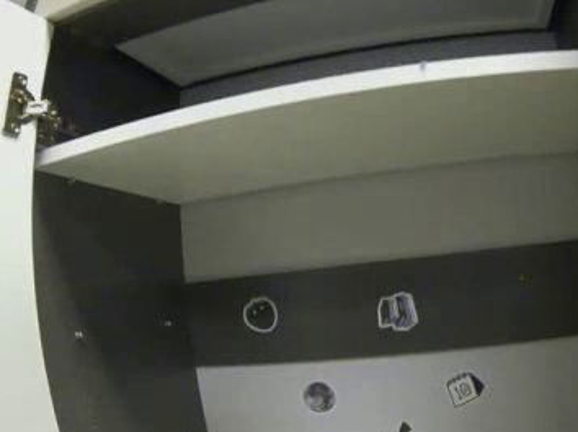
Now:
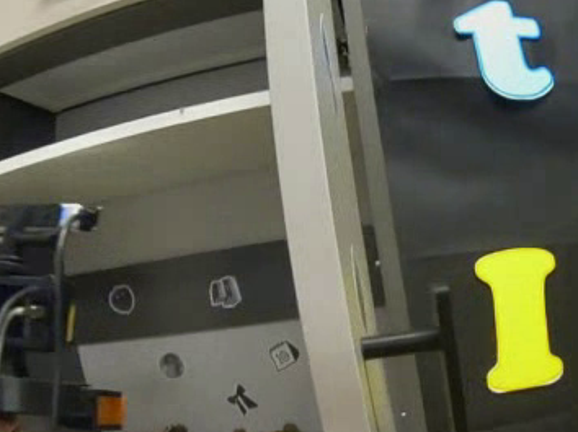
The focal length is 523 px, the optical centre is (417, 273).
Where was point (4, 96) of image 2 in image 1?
[123, 56]
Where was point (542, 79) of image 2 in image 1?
out of view
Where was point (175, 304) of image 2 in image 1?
[330, 323]
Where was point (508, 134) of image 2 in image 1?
out of view
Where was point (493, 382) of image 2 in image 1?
out of view
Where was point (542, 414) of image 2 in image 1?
out of view
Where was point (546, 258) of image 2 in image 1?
out of view
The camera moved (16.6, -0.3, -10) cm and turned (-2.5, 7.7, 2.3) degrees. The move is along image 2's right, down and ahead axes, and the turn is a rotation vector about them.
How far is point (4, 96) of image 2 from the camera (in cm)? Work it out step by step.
Match in image 1: (123, 56)
Lens distortion: too large to triangulate
Depth ≈ 50.1 cm
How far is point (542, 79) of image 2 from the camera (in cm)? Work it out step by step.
Match in image 1: out of view, so can't triangulate
Depth ≈ 103.2 cm
